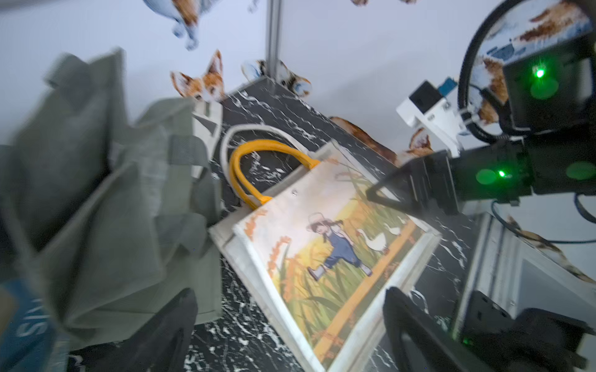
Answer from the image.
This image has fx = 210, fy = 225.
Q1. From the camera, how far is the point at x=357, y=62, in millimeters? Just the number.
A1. 519

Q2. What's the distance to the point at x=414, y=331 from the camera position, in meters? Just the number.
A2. 0.073

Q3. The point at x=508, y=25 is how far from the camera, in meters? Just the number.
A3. 0.334

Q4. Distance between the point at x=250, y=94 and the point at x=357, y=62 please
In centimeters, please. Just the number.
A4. 30.5

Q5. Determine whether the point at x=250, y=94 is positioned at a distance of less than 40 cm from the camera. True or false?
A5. false

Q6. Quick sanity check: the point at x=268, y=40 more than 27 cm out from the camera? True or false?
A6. true

